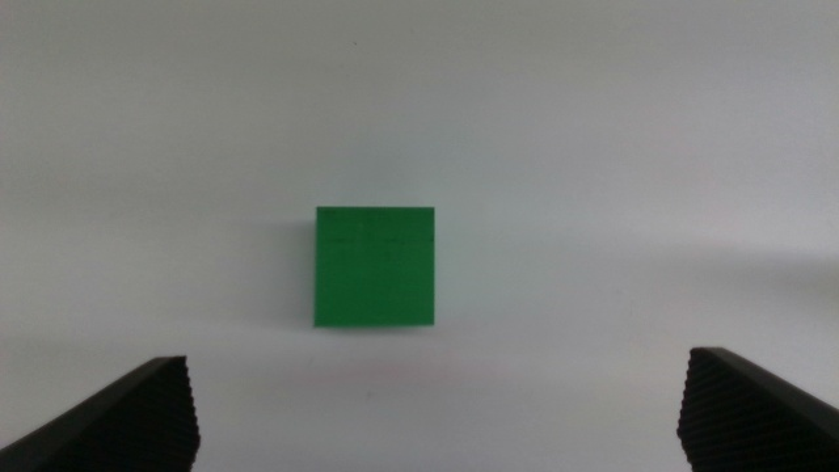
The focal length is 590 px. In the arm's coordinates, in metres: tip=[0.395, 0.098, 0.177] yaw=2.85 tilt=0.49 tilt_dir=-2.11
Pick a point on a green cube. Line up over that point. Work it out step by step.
Green cube: pixel (374, 286)
Where the gripper would land: (389, 348)
Gap right in the picture: about -0.008 m
Gap up in the picture: about 0.028 m
Picture right, in the arm's axes = (cos(yaw), sin(yaw)) = (cos(2.85), sin(2.85)) = (-0.958, 0.287)
Picture up, in the arm's axes = (-sin(yaw), cos(yaw)) = (-0.287, -0.958)
Move = gap right * picture right + gap up * picture up = -0.008 * (-0.958, 0.287) + 0.028 * (-0.287, -0.958) = (0.000, -0.029) m
New position = tip + move = (0.395, 0.098) + (0.000, -0.029) = (0.395, 0.069) m
Distance to move = sqrt(0.000^2 + (-0.029)^2) = 0.029 m
Lined up before moving (within 0.02 m)? 0.029 >= 0.02, so no
